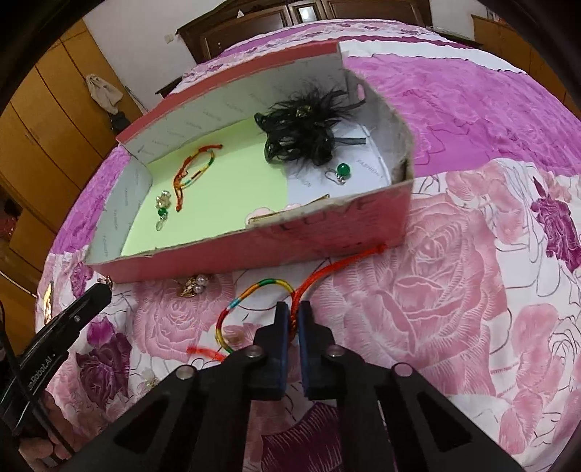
From the viewpoint of this photo, the spot at pixel x=336, y=130 is 0.182 m away.
The spot at pixel x=145, y=117 is farther from the camera than the spot at pixel x=376, y=257 by 0.053 m.
The actual distance between the spot at pixel x=303, y=277 and the spot at pixel x=376, y=257 is close to 0.043 m.
The spot at pixel x=357, y=231 lies at roughly 0.105 m from the camera.
The distance from the camera to the spot at pixel x=303, y=277 is 0.127 m.
Looking at the spot at pixel x=174, y=171 and the spot at pixel x=159, y=347, the one further back is the spot at pixel x=174, y=171.
A straight line from the spot at pixel x=159, y=347 to the spot at pixel x=357, y=231 would be 0.152 m long.
distance from the spot at pixel x=336, y=130 to the spot at pixel x=174, y=171 is roughly 0.194 m
